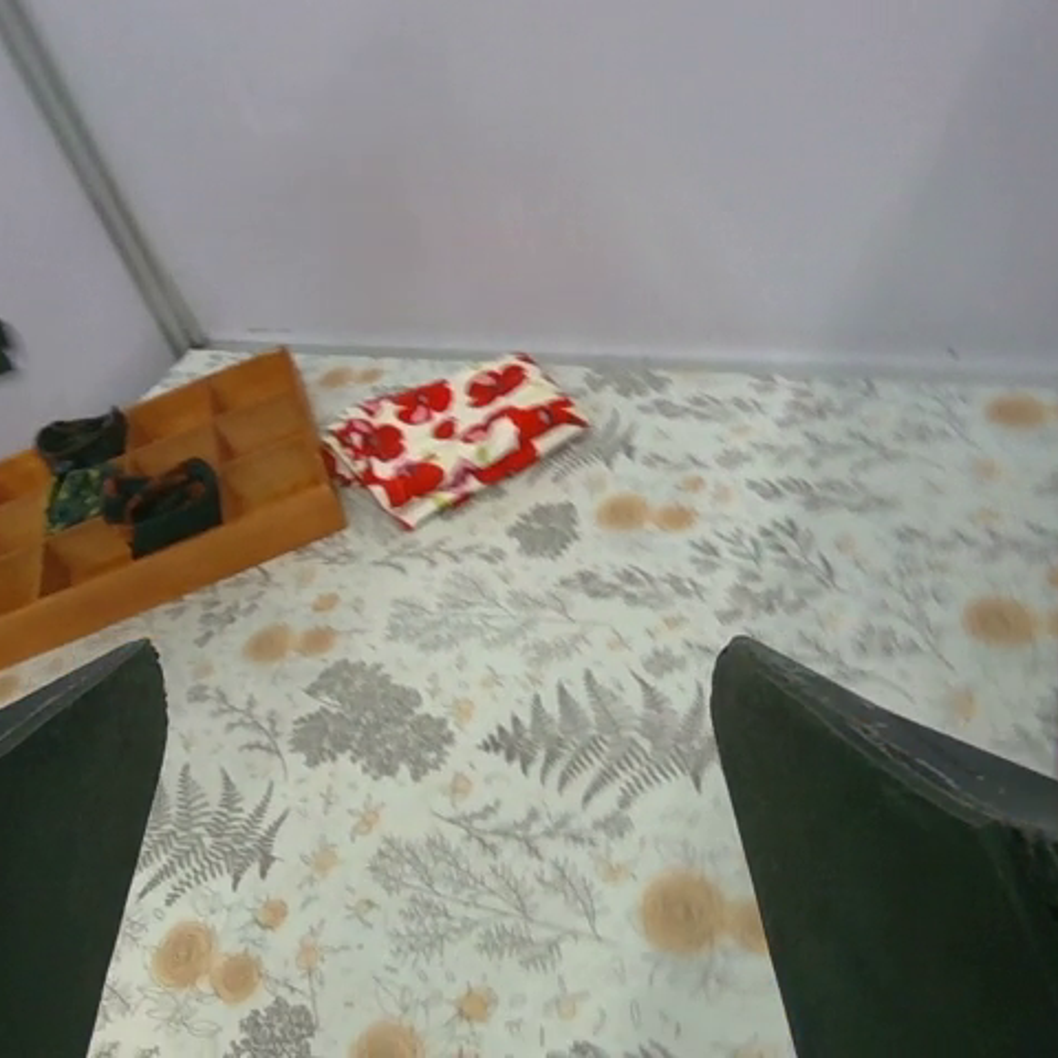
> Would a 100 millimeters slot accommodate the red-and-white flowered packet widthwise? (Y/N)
N
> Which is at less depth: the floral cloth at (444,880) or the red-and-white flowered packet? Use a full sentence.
In the depth comparison of the floral cloth at (444,880) and the red-and-white flowered packet, the closer one is the floral cloth.
